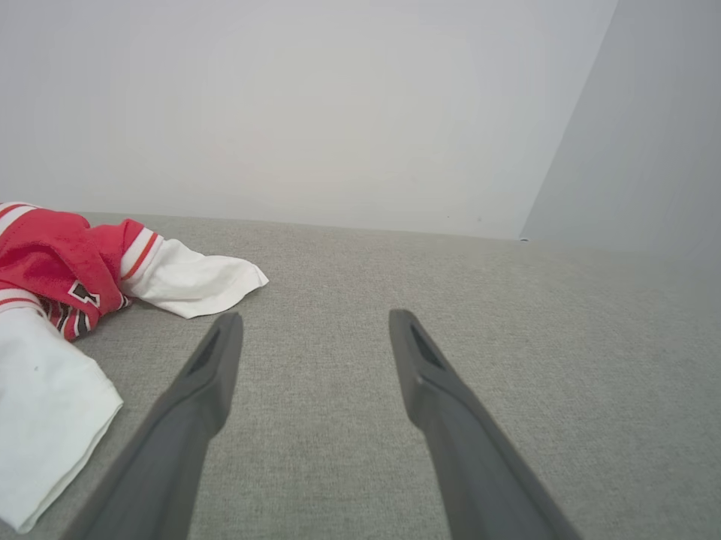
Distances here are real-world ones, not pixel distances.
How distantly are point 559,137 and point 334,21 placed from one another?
0.465 m

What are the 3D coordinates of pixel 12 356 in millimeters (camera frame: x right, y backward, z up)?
(-183, -172, -46)

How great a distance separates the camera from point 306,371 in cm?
24.6

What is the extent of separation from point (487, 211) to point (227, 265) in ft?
1.981

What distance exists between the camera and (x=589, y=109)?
70.4 centimetres

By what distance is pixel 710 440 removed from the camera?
0.268 meters

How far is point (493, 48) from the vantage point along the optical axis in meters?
0.602

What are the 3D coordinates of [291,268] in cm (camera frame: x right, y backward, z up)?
(-6.7, -34.9, 0.1)

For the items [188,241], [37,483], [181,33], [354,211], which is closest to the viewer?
[37,483]

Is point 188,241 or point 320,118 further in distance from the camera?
point 320,118

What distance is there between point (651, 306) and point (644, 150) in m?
0.536

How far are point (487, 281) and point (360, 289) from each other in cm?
13.5

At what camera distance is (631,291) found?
0.435 meters

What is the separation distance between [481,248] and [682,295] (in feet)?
0.775

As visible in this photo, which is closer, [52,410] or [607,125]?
[52,410]

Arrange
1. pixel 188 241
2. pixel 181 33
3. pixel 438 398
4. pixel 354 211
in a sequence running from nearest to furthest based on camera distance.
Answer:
pixel 438 398 < pixel 188 241 < pixel 181 33 < pixel 354 211

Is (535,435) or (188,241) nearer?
(535,435)

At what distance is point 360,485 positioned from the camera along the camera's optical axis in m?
0.196

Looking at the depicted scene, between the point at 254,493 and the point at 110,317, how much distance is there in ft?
0.558

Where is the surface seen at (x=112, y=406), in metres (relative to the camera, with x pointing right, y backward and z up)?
(-0.131, -0.182, -0.073)

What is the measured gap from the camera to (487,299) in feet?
1.168

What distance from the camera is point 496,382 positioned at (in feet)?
0.891

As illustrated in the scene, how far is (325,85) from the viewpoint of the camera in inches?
22.34
